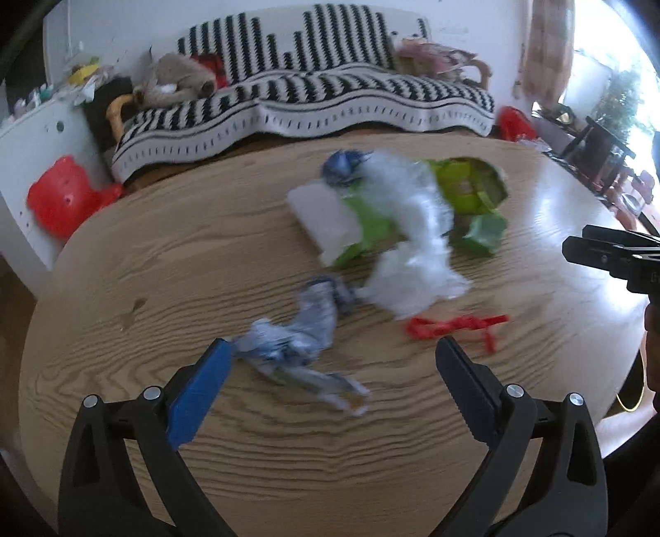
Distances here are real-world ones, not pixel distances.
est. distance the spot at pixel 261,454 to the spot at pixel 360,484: 6.6 cm
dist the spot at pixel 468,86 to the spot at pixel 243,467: 140.6 cm
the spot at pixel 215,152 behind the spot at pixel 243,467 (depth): 64.2 cm
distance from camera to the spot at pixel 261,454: 12.8 cm
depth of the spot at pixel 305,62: 97.8 cm
